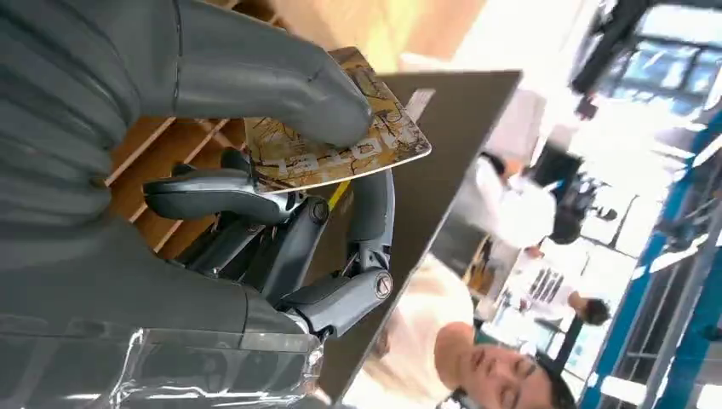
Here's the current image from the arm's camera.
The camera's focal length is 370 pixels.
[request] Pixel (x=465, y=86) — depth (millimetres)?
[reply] Depth: 400 millimetres.
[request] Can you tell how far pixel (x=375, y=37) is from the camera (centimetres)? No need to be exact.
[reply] 54 centimetres.
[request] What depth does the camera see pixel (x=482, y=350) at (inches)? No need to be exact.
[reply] I'd say 32 inches.
